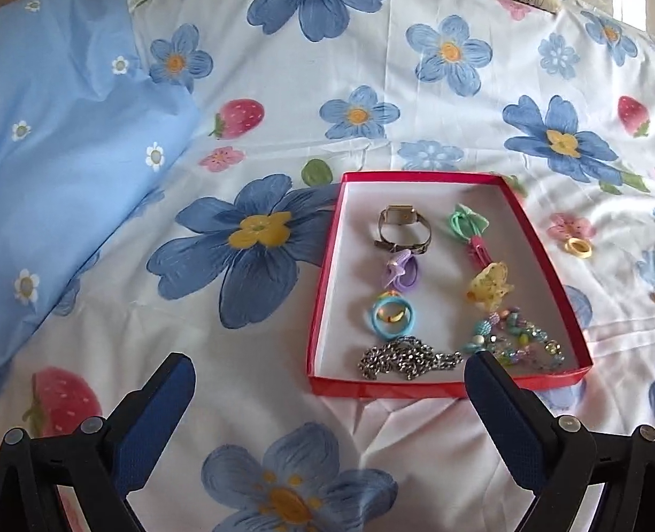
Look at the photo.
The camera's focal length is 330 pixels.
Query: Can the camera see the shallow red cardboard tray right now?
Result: yes
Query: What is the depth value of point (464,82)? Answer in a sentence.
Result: The photo places point (464,82) at a depth of 526 millimeters.
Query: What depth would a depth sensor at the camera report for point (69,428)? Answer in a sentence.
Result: Point (69,428) appears at a camera distance of 200 millimeters.
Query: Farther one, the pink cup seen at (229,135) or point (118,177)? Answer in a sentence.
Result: No pink cup in view, so I can't say.
